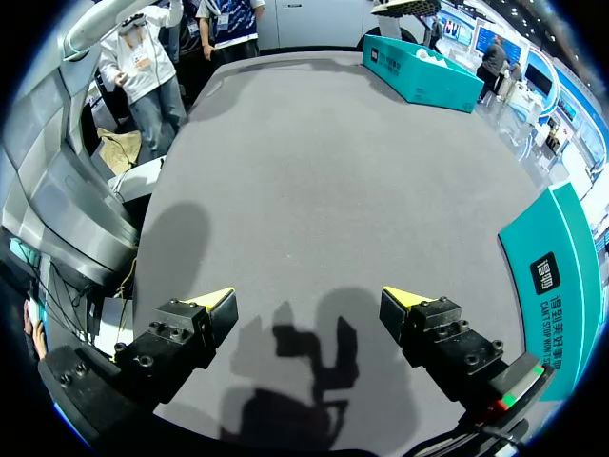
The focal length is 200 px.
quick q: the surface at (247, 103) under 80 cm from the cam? Yep
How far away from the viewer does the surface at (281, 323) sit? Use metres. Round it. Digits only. 0.20
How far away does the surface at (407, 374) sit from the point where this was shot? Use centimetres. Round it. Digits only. 16
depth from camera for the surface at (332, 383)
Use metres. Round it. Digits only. 0.16
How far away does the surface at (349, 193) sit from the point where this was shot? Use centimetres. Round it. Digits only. 29
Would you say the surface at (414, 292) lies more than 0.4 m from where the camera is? Nope
